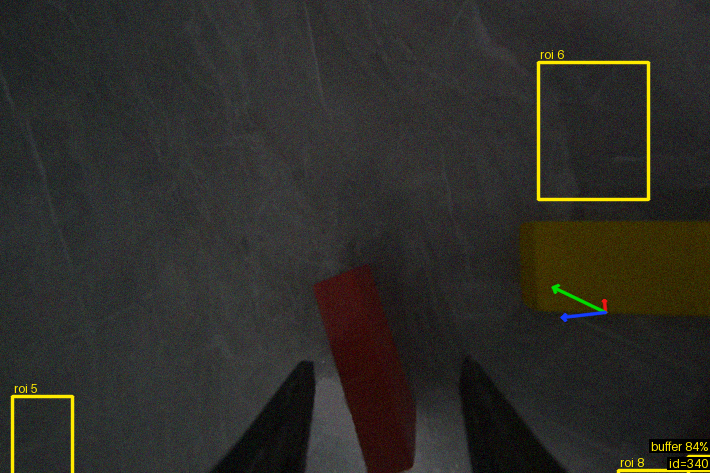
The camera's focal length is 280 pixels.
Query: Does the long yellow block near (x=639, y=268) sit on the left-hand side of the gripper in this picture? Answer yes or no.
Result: no
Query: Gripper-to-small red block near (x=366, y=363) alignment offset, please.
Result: left by 0.4 centimetres, up by 1.0 centimetres
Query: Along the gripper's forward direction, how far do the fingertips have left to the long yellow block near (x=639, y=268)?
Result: 1.7 centimetres
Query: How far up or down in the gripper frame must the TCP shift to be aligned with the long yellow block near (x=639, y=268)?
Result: up by 3.0 centimetres
